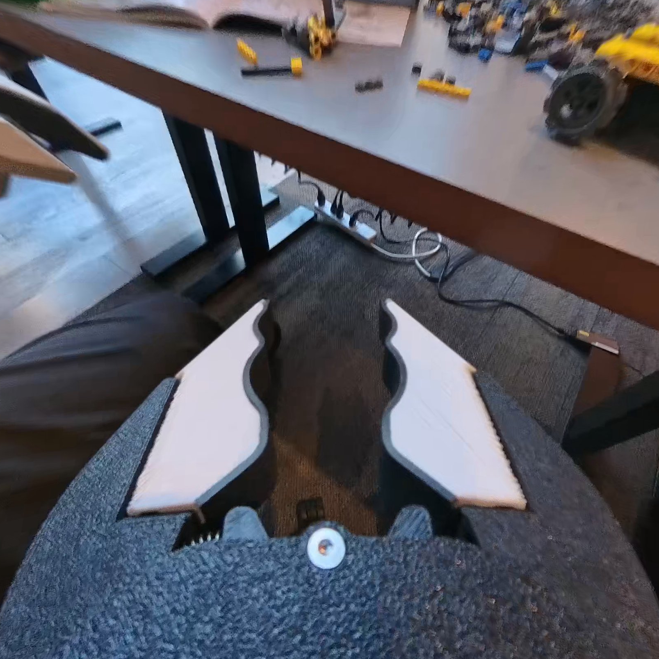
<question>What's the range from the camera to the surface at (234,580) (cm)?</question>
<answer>Somewhere near 4.7 centimetres.</answer>
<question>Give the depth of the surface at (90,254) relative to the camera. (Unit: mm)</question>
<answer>Somewhere near 1126 millimetres.</answer>
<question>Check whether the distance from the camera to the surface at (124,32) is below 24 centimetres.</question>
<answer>no</answer>
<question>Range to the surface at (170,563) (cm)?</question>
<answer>4.9 centimetres from the camera.</answer>
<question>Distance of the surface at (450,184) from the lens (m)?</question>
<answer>Roughly 0.182 metres from the viewpoint.</answer>
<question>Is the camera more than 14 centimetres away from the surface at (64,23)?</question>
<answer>yes</answer>
